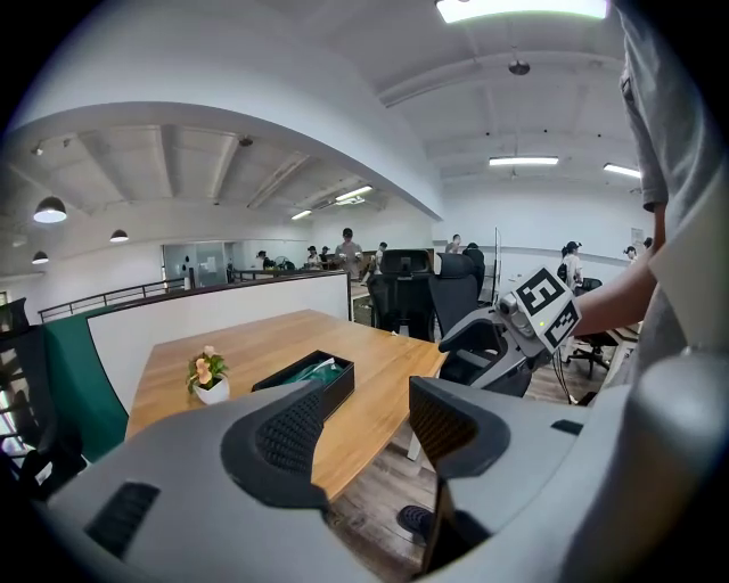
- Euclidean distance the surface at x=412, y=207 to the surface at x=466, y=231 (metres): 1.581
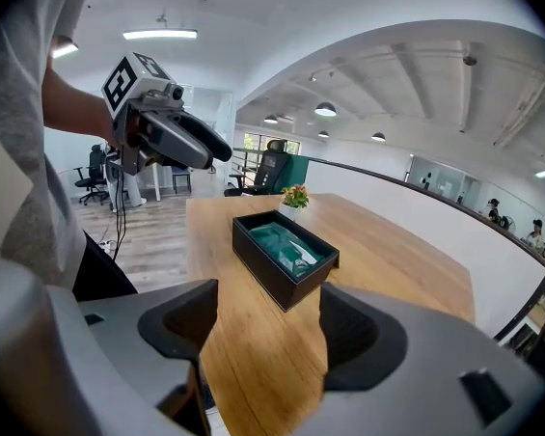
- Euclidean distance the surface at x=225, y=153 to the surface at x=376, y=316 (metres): 0.214
